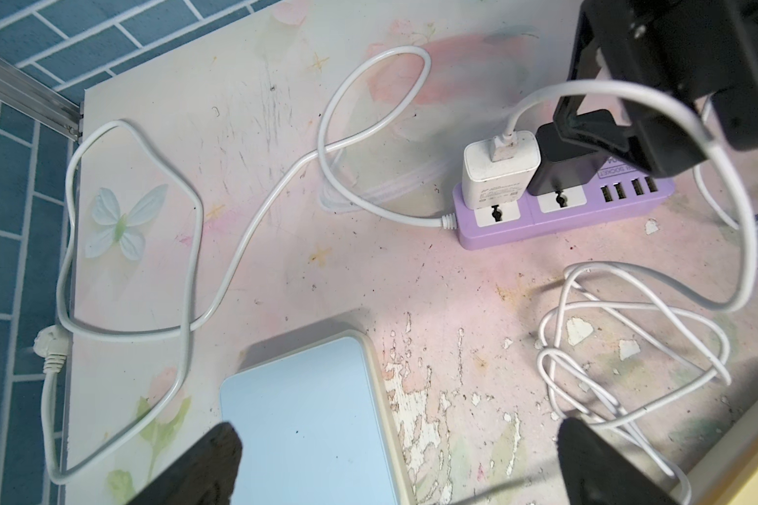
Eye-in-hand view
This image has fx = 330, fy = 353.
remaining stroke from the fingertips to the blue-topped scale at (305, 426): 4 in
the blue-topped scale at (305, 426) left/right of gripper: left
